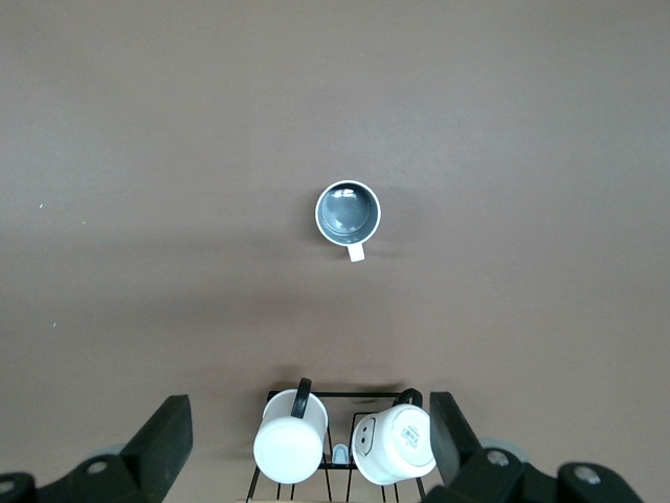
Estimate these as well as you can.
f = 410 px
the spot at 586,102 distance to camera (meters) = 0.58
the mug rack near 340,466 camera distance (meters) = 0.62
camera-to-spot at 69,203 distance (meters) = 0.60
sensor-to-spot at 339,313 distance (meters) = 0.63
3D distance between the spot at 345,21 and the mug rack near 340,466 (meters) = 0.65
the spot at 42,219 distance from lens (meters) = 0.61
